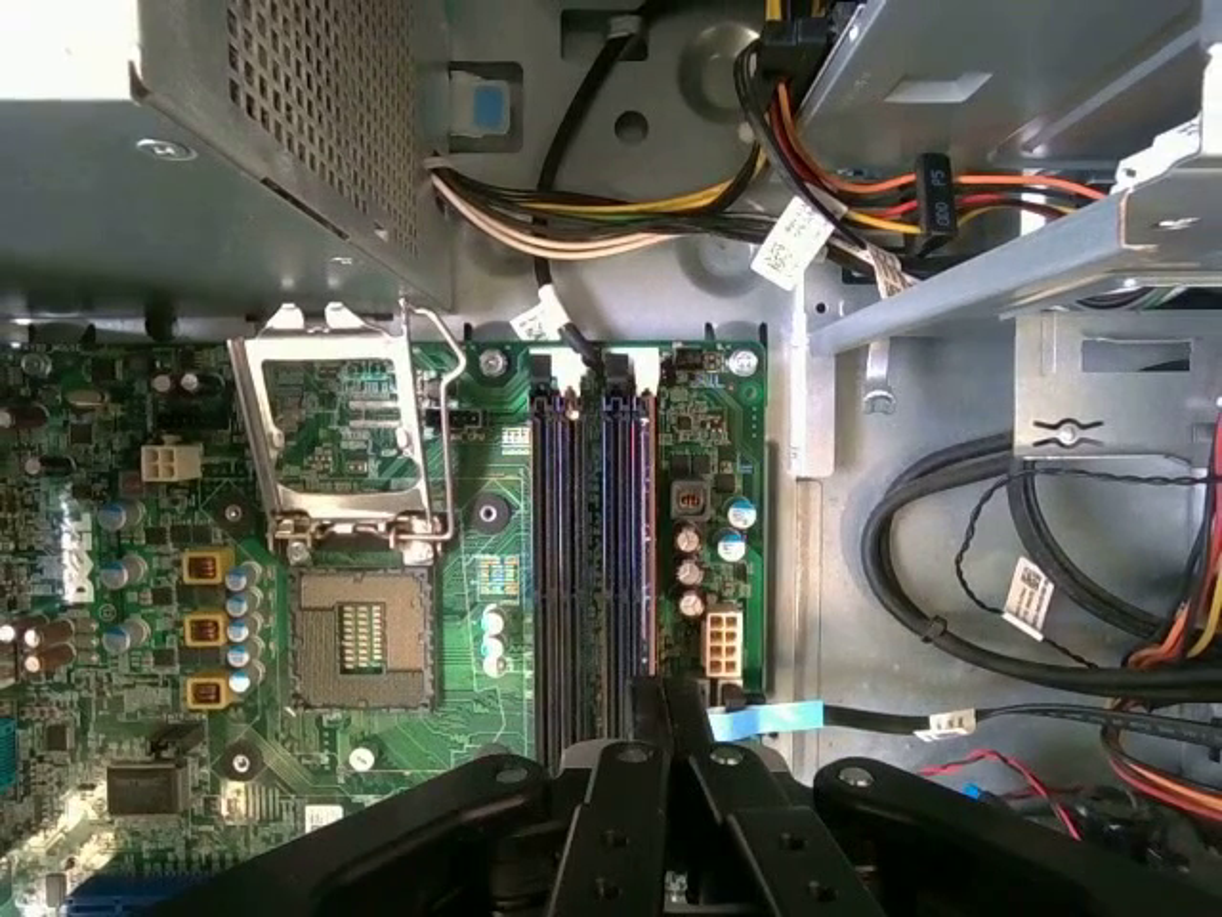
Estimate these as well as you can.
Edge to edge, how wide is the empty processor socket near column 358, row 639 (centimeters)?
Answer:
3.8
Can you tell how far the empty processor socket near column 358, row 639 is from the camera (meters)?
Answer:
0.220
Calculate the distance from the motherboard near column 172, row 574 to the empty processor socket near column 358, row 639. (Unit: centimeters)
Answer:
5.8
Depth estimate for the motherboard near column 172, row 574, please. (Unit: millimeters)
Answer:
220
